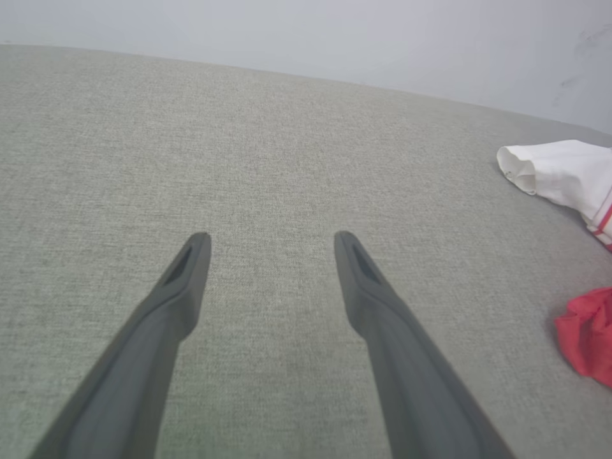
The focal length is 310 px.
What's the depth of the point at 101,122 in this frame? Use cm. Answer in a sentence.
Relative to the camera, the point at 101,122 sits at a depth of 21.6cm.
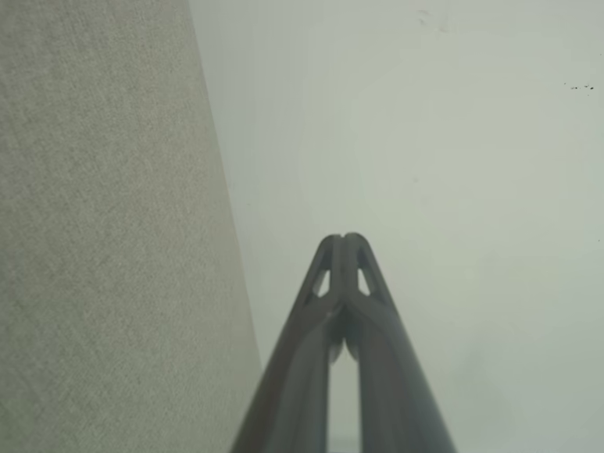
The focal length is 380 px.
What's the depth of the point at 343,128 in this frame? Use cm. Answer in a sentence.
Relative to the camera, the point at 343,128 sits at a depth of 59.4cm.
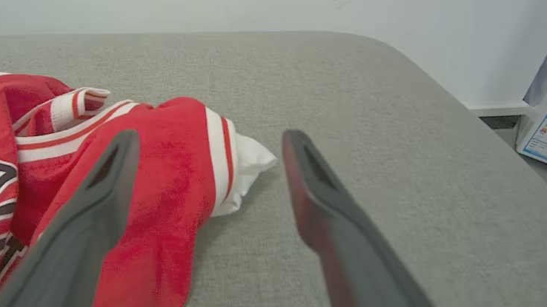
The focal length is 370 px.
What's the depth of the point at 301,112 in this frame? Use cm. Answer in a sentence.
Relative to the camera, the point at 301,112 sits at a depth of 32.0cm.
